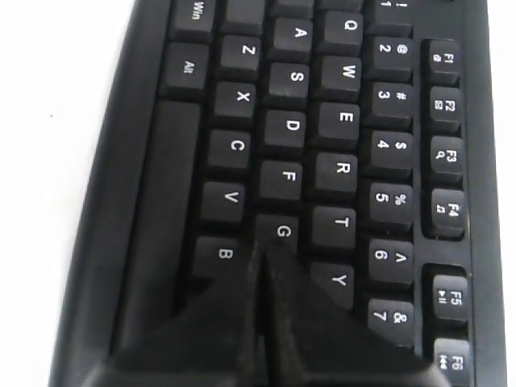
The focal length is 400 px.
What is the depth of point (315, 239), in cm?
13.2
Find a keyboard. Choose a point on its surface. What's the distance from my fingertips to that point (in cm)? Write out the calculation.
Where the fingertips would meet: pixel (262, 289), depth ≈ 12.0 cm
Keyboard: pixel (321, 125), depth ≈ 14.2 cm
Ahead = object depth - fingertip depth = 14.2 - 12.0 = 2.2 cm
Right of the fingertips ≈ 2.1 cm
Down from the fingertips ≈ -5.3 cm
Straight-line distance = sqrt(ahead^2 + right^2 + down^2) = sqrt(2.2^2 + 2.1^2 + (-5.3)^2) = 6.1 cm
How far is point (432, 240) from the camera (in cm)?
13.5
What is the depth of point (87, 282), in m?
0.133
